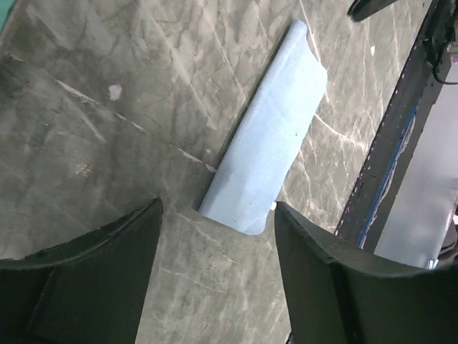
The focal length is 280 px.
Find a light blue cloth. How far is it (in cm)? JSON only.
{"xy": [258, 159], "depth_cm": 19.2}
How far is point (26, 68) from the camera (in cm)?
10.4
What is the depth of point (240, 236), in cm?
20.2
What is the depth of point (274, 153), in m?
0.202
